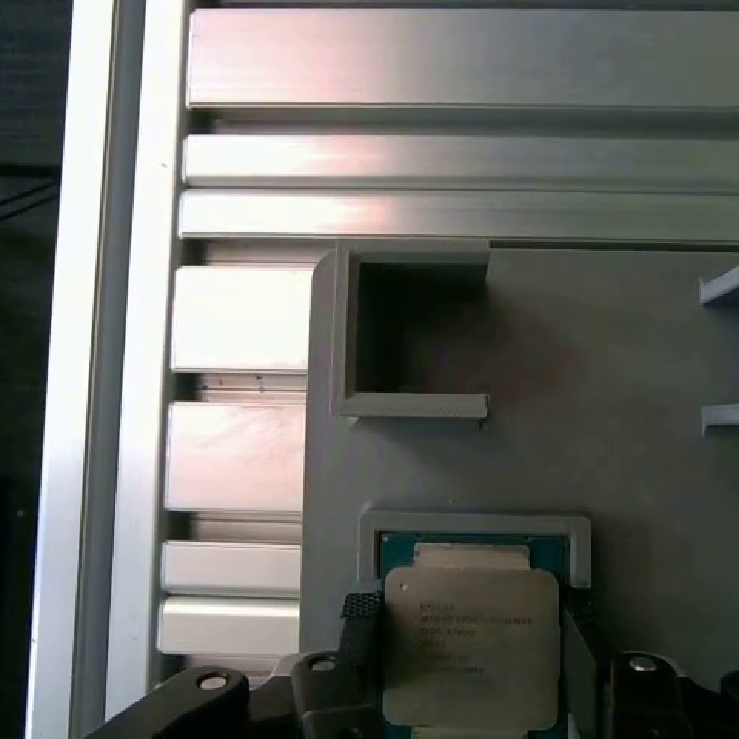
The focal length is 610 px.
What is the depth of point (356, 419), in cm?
16.7
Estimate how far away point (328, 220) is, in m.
0.179
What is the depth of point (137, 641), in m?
0.172
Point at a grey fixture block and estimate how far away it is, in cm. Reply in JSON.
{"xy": [399, 288], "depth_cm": 15.6}
